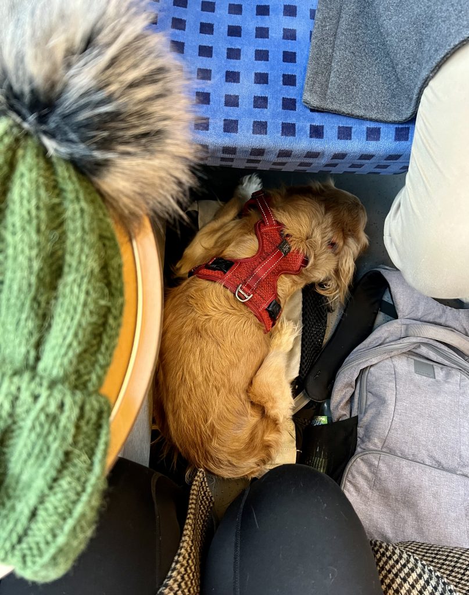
How far from the camera would you say the golden brown dog located at column 228, row 337 is, in centimeters? Use a full sentence.
The golden brown dog located at column 228, row 337 appears at a camera distance of 78.0 cm.
What is the Euclidean distance between the golden brown dog located at column 228, row 337 and the red dog harness located at column 257, row 267, in centimeters? Use a full sentence.
The real-world distance between the golden brown dog located at column 228, row 337 and the red dog harness located at column 257, row 267 is approximately 12.1 cm.
Does the red dog harness located at column 257, row 267 measure wider than 10 cm across?
yes
Give me the width of the golden brown dog located at column 228, row 337, please. [centimeters] Use a full sentence.
The real width of the golden brown dog located at column 228, row 337 is roughly 20.7 cm.
what is distance of the red dog harness located at column 257, row 267 to the camera
[centimeters] Use a full sentence.
The range from the camera to the red dog harness located at column 257, row 267 is 80.8 cm.
